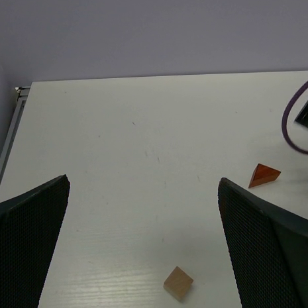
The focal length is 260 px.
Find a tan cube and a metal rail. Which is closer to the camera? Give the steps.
Tan cube: pixel (177, 283), depth ≈ 35.6 cm
Metal rail: pixel (8, 146), depth ≈ 55.1 cm
Depths: 35.6 < 55.1
Answer: tan cube
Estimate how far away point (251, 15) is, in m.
0.562
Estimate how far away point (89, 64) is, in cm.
62.6
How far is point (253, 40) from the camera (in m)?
0.612
